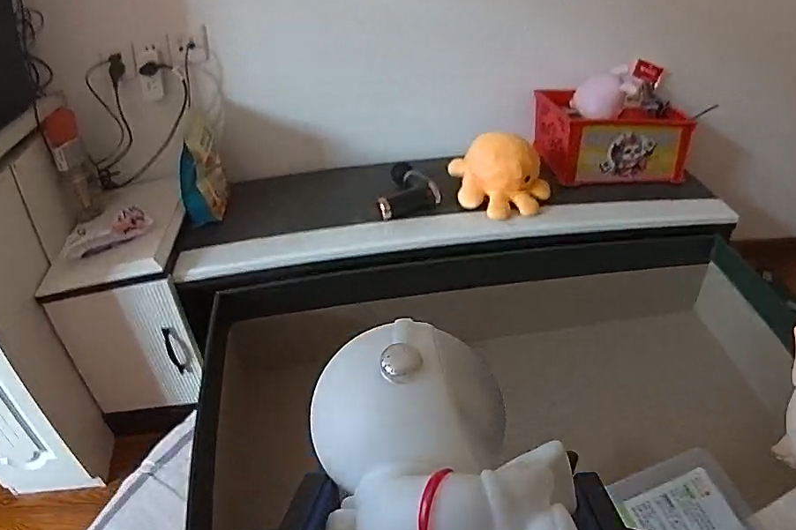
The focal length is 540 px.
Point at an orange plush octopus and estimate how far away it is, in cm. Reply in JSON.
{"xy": [499, 176], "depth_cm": 100.1}
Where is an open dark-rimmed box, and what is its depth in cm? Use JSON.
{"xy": [460, 313], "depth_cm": 28.4}
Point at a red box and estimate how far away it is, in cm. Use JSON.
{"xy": [610, 141], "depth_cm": 108.3}
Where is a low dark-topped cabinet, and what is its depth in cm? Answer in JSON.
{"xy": [460, 207], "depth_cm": 105.4}
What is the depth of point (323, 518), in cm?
9.6
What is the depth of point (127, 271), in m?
0.856
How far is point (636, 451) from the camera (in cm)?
24.7
